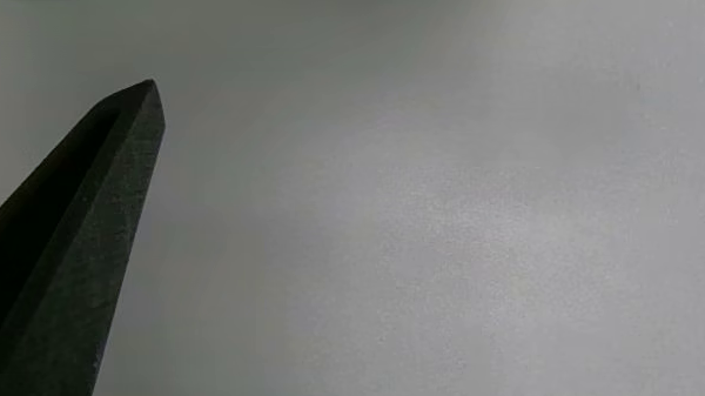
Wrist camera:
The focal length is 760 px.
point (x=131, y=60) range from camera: 22.4 centimetres.
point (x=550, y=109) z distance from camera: 22.9 centimetres.
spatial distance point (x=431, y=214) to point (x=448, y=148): 2.1 centimetres.
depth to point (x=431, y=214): 23.7 centimetres.
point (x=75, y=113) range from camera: 22.8 centimetres.
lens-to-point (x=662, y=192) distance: 23.6 centimetres.
